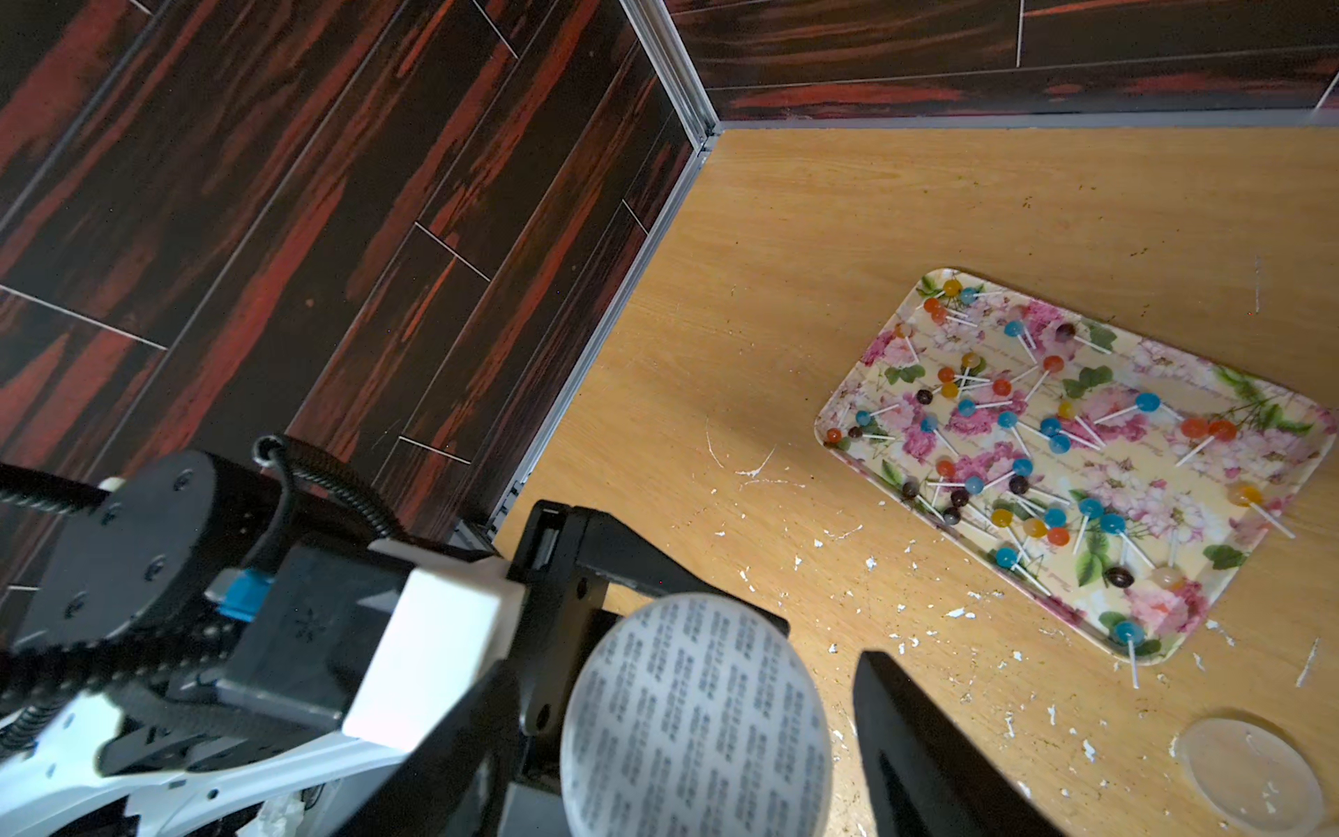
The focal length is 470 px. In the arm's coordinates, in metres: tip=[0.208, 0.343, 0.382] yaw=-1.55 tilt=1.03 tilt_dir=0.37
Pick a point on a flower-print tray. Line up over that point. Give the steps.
Flower-print tray: at (1169, 498)
Where the gripper would land: (684, 681)
Offset right in the picture ≈ 0.204 m
Offset up in the picture ≈ 0.113 m
Picture right, in the arm's axes = (cos(yaw), sin(yaw)) = (cos(-1.55), sin(-1.55)) = (0.021, -1.000)
Picture up, in the arm's axes = (-sin(yaw), cos(yaw)) = (1.000, 0.021)
Move = offset right × picture right + offset up × picture up = 0.204 × (0.021, -1.000) + 0.113 × (1.000, 0.021) = (0.117, -0.202) m
New position = tip + move = (0.208, 0.343) + (0.117, -0.202) = (0.325, 0.141) m
Distance to move = √(0.117² + (-0.202)²) = 0.233 m
Already lined up (within 0.02 m)? 0.233 ≥ 0.02, so no
